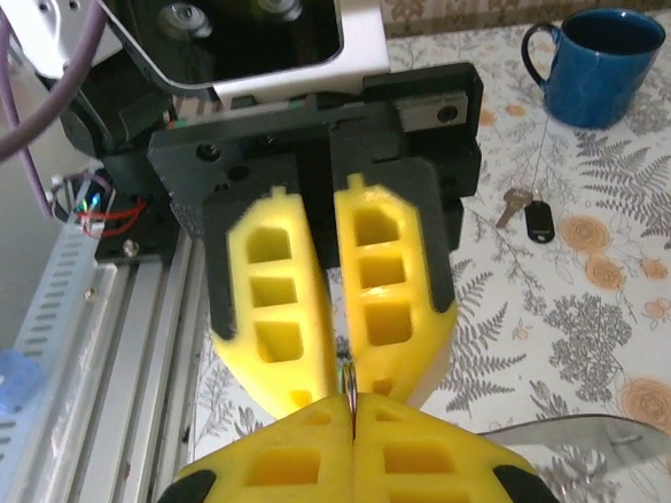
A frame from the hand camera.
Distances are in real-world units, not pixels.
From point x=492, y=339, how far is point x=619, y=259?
0.133 m.
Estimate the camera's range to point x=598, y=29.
0.436 m.
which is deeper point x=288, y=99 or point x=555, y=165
Point x=555, y=165.
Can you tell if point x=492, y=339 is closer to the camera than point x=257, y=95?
No.
